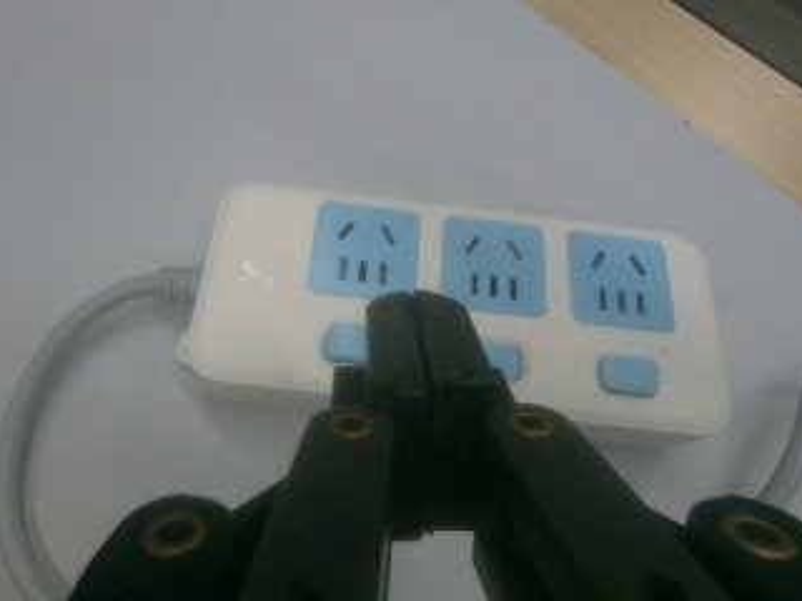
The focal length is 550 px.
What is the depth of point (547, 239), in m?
0.184
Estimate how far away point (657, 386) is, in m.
0.164
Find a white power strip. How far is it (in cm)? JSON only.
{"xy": [587, 299], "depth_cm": 17.5}
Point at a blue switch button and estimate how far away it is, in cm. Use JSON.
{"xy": [630, 379], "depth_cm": 16.4}
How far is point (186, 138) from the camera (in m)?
0.229
